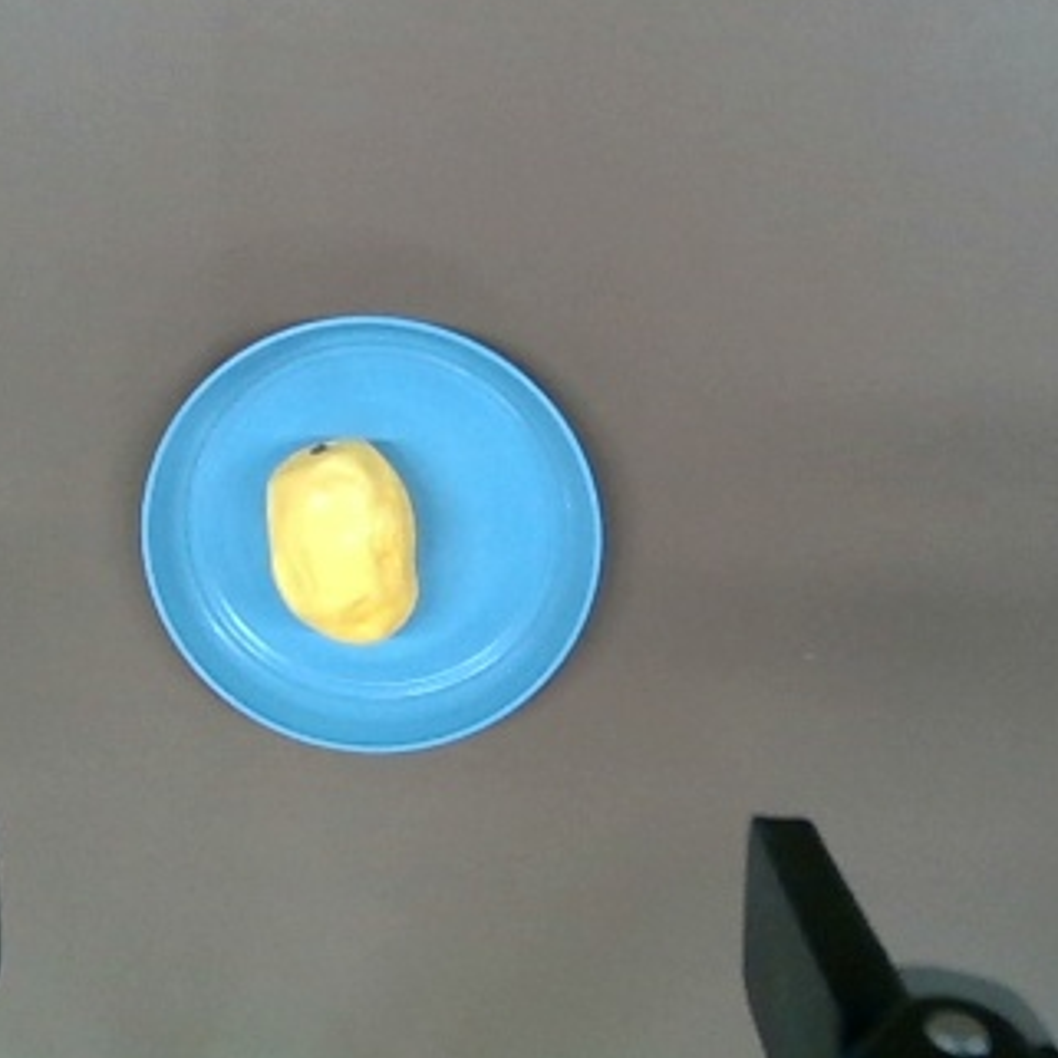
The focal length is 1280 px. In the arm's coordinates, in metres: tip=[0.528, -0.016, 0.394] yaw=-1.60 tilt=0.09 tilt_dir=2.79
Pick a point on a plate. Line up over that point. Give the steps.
Plate: pixel (482, 449)
Going straight down, the gripper lands at: (457, 341)
Offset right in the image ≈ 0.010 m
Offset up in the image ≈ -0.049 m
Image right, in the arm's axes = (cos(yaw), sin(yaw)) = (cos(-1.60), sin(-1.60)) = (-0.029, -1.000)
Image up, in the arm's axes = (-sin(yaw), cos(yaw)) = (1.000, -0.029)
Move = offset right × image right + offset up × image up = 0.010 × (-0.029, -1.000) + (-0.049) × (1.000, -0.029) = (-0.049, -0.009) m
New position = tip + move = (0.528, -0.016) + (-0.049, -0.009) = (0.479, -0.025) m
Length of the move = √((-0.049)² + (-0.009)²) = 0.050 m
Already lined up (within 0.02 m)? 0.050 ≥ 0.02, so no
